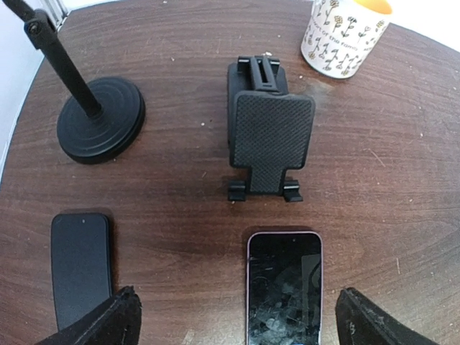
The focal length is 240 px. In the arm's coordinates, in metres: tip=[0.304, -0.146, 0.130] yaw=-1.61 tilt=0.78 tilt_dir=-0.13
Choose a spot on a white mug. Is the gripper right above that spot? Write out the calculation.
White mug: at (346, 28)
Where the gripper would land: (226, 283)
Offset right in the image: about 0.121 m
Offset up in the image: about 0.244 m
Image right, in the arm's axes = (cos(yaw), sin(yaw)) = (cos(-1.61), sin(-1.61)) = (-0.039, -0.999)
Image up, in the arm's axes = (-sin(yaw), cos(yaw)) = (0.999, -0.039)
Move = offset right * image right + offset up * image up = 0.121 * (-0.039, -0.999) + 0.244 * (0.999, -0.039) = (0.239, -0.130) m
New position = tip + move = (0.304, -0.146) + (0.239, -0.130) = (0.543, -0.276) m
Length of the move = sqrt(0.239^2 + (-0.130)^2) = 0.272 m
Lined up (within 0.02 m)? 0.272 >= 0.02, so no
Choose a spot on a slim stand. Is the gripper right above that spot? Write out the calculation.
Slim stand: at (101, 118)
Where the gripper would land: (226, 283)
Offset right in the image: about -0.140 m
Offset up in the image: about 0.158 m
Image right, in the arm's axes = (cos(yaw), sin(yaw)) = (cos(-1.61), sin(-1.61)) = (-0.039, -0.999)
Image up, in the arm's axes = (-sin(yaw), cos(yaw)) = (0.999, -0.039)
Move = offset right * image right + offset up * image up = -0.140 * (-0.039, -0.999) + 0.158 * (0.999, -0.039) = (0.163, 0.134) m
New position = tip + move = (0.304, -0.146) + (0.163, 0.134) = (0.467, -0.012) m
Length of the move = sqrt(0.163^2 + 0.134^2) = 0.211 m
Lined up (within 0.02 m)? 0.211 >= 0.02, so no
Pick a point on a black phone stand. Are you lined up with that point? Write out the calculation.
Black phone stand: at (270, 120)
Where the gripper would land: (226, 283)
Offset right in the image: about 0.031 m
Offset up in the image: about 0.127 m
Image right, in the arm's axes = (cos(yaw), sin(yaw)) = (cos(-1.61), sin(-1.61)) = (-0.039, -0.999)
Image up, in the arm's axes = (-sin(yaw), cos(yaw)) = (0.999, -0.039)
Move = offset right * image right + offset up * image up = 0.031 * (-0.039, -0.999) + 0.127 * (0.999, -0.039) = (0.126, -0.036) m
New position = tip + move = (0.304, -0.146) + (0.126, -0.036) = (0.430, -0.182) m
Length of the move = sqrt(0.126^2 + (-0.036)^2) = 0.131 m
Lined up (within 0.02 m)? 0.131 >= 0.02, so no
